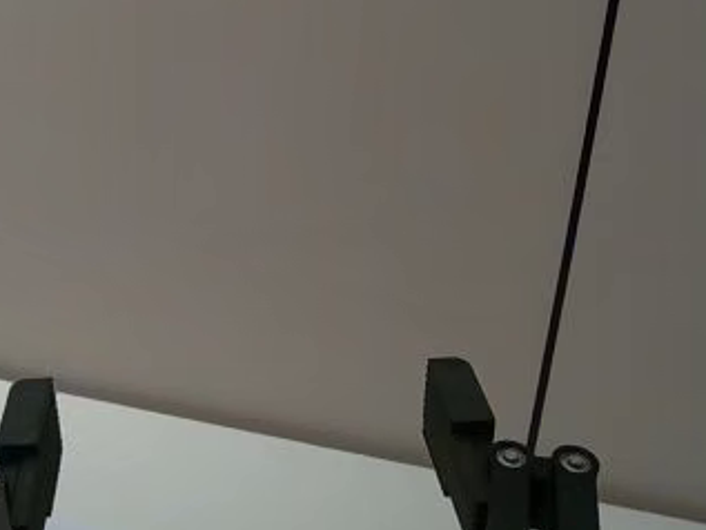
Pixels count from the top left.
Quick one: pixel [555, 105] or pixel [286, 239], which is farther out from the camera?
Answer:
It would be pixel [286, 239].
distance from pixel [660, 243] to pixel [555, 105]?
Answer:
About 77 mm apart.
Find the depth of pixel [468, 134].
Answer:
Estimated at 388 mm.
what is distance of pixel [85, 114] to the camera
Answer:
417 mm, roughly.
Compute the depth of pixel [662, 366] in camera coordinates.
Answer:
I'd estimate 429 mm.
